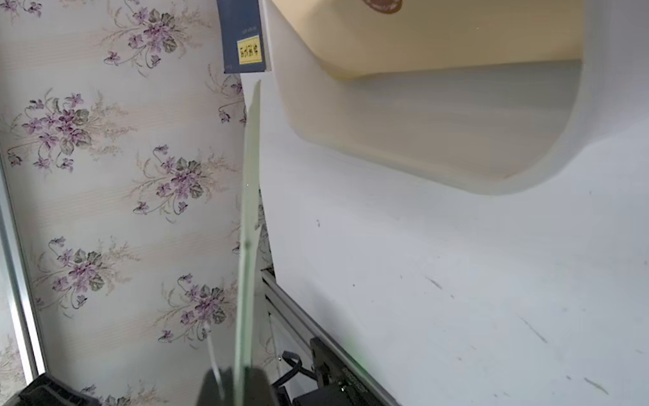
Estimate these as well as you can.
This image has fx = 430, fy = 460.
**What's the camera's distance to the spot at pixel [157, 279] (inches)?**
That's 27.4 in.

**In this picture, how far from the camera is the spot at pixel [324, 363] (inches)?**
Approximately 21.7 in.

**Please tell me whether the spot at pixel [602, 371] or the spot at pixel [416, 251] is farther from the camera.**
My answer is the spot at pixel [416, 251].

